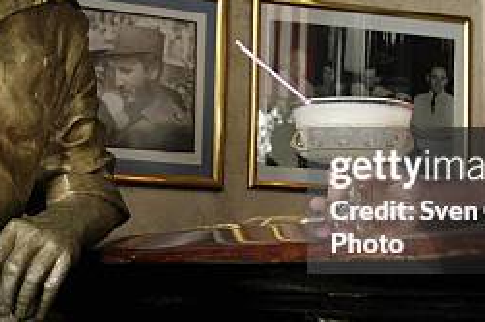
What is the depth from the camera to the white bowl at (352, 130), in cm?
190.2
